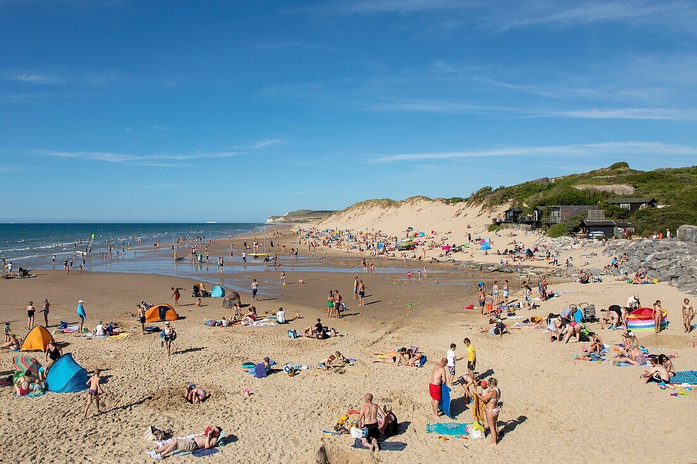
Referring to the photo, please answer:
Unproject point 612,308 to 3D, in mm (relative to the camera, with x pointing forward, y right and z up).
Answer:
(15188, 8843, -2569)

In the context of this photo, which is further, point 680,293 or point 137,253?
point 137,253

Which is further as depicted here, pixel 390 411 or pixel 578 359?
pixel 578 359

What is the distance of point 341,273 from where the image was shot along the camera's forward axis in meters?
33.3

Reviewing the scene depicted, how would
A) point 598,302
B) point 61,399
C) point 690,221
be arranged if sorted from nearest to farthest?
point 61,399 → point 598,302 → point 690,221

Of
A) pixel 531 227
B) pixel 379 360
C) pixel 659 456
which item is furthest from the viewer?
pixel 531 227

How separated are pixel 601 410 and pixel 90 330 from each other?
16.4 meters

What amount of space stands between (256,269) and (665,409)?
31.5 meters

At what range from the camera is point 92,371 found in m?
12.3

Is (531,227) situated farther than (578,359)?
Yes

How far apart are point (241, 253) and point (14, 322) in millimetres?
34531

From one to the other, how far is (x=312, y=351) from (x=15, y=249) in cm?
6676

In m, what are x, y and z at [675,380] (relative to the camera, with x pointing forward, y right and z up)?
(9.87, 7.13, -3.24)

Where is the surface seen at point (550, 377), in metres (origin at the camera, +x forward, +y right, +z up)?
(11.05, 4.92, -3.55)

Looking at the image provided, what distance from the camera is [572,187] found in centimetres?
5741

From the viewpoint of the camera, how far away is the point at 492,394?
328 inches

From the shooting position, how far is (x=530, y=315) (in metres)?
17.4

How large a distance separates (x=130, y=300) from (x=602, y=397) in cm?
2144

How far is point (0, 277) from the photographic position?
31.7m

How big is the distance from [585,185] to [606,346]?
56.0 metres

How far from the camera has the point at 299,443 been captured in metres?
8.40

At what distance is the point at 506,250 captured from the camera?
38719mm

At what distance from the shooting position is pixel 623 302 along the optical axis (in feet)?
59.2
